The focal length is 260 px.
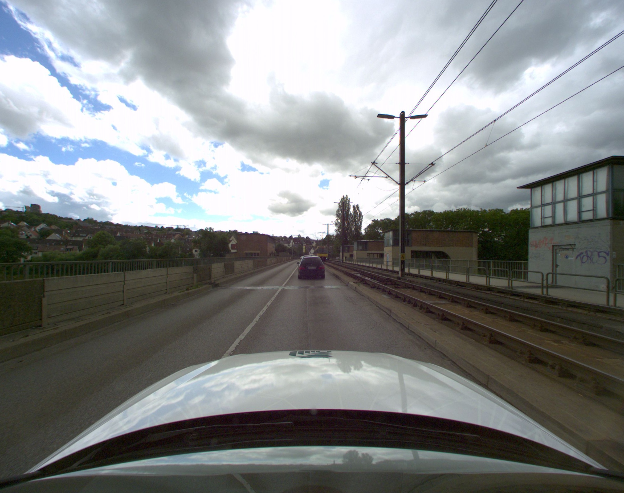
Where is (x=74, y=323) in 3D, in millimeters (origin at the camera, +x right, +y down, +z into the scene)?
(-4574, 1469, 4829)

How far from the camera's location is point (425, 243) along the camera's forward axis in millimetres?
38278

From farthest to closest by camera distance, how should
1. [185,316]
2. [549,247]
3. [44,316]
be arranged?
[549,247] > [185,316] > [44,316]

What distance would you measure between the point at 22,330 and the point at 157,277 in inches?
168

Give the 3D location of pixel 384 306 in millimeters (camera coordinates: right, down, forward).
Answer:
(1903, 1588, 6864)

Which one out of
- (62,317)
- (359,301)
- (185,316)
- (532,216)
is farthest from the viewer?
(532,216)

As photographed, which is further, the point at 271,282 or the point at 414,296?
the point at 271,282

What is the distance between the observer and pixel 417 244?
3832 cm

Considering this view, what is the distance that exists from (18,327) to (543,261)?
65.1 ft

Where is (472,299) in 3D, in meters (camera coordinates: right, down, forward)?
(4.97, 1.63, 8.13)

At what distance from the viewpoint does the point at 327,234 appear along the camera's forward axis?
6736 centimetres

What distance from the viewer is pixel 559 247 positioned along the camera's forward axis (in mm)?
13181

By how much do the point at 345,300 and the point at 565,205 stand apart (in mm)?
12773

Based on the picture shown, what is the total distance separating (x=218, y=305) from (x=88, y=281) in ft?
10.2

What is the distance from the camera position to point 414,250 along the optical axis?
3769cm

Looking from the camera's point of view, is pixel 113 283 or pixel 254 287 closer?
pixel 113 283

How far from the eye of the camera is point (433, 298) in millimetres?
8467

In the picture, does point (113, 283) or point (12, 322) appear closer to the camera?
point (12, 322)

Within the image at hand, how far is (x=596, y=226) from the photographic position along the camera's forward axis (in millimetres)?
11473

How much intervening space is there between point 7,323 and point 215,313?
138 inches

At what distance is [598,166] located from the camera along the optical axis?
1155 centimetres

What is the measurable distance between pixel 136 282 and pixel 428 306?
8.12m

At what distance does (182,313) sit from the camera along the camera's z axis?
21.9 feet
